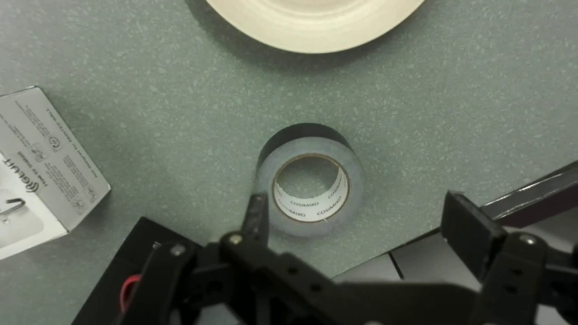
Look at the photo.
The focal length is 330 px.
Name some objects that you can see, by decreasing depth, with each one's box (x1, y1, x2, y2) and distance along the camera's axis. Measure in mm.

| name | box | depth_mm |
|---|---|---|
| tape roll | [254, 123, 364, 237] | 366 |
| black box | [72, 217, 198, 325] | 359 |
| beige plate | [206, 0, 424, 53] | 312 |
| white cardboard box | [0, 87, 111, 259] | 307 |

